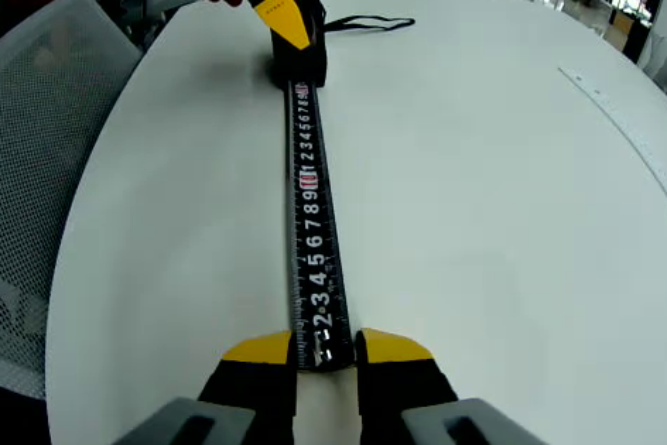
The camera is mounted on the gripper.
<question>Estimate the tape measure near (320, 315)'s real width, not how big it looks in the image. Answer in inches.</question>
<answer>Around 0.9 inches across.</answer>
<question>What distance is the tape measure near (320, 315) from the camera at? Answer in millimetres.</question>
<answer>That's 118 millimetres.</answer>
